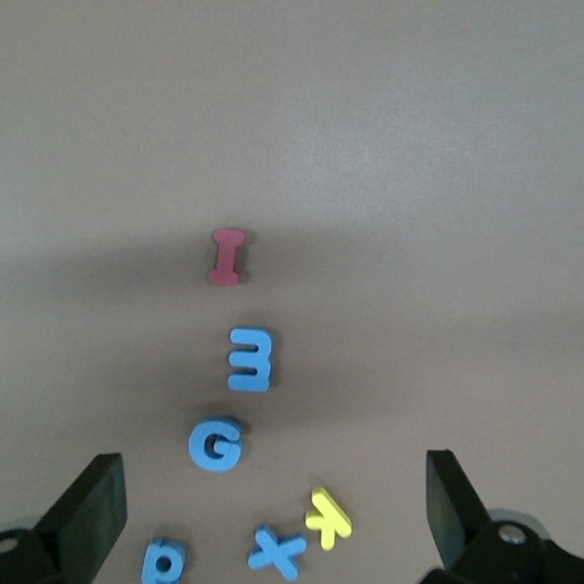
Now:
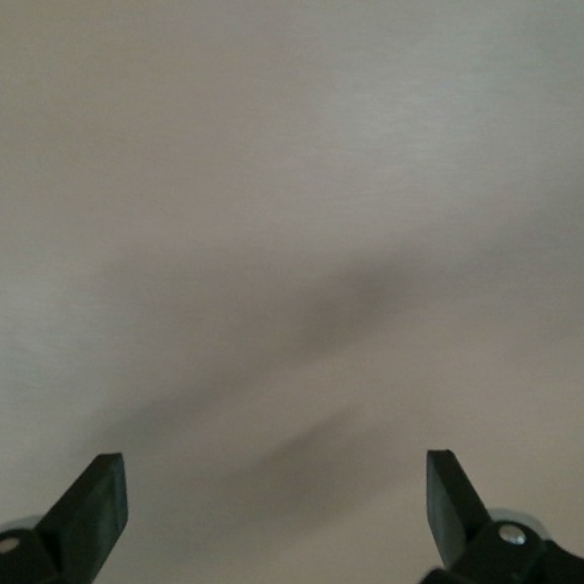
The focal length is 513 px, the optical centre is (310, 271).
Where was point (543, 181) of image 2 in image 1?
[36, 298]
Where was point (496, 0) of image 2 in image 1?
[42, 157]
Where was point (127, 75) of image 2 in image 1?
out of view
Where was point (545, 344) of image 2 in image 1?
[2, 411]
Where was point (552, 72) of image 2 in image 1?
[67, 224]
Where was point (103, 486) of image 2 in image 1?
on the gripper
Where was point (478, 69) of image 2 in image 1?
[14, 200]
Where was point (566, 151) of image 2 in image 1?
[59, 283]
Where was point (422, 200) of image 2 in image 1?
out of view
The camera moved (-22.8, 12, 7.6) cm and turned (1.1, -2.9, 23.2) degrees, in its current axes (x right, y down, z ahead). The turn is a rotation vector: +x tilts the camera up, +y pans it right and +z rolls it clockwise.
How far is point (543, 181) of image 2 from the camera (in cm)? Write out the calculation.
Match in image 1: (36, 298)
Lens distortion: small
Corrected for the turn = (36, 298) rotated by (-1.1, 2.9, -23.2) degrees = (101, 405)
Parallax in x = 101 − 543 = -442 px
Pixels from centre = 101 − 310 = -209 px
Depth = (focal length × move right − pixels from centre × move ahead) ÷ parallax = (513 × (-22.8) − (-209) × 7.6) ÷ (-442) = (-11696.4 − (-1588.4)) ÷ (-442) = -10108 ÷ (-442) = 22.9 cm
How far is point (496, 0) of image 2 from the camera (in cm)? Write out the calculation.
Match in image 1: (42, 157)
Lens distortion: small
Corrected for the turn = (42, 157) rotated by (-1.1, 2.9, -23.2) degrees = (54, 276)
Parallax in x = 54 − 496 = -442 px
Pixels from centre = 54 − 310 = -256 px
Depth = (focal length × move right − pixels from centre × move ahead) ÷ parallax = (513 × (-22.8) − (-256) × 7.6) ÷ (-442) = (-11696.4 − (-1945.6)) ÷ (-442) = -9750.8 ÷ (-442) = 22.1 cm
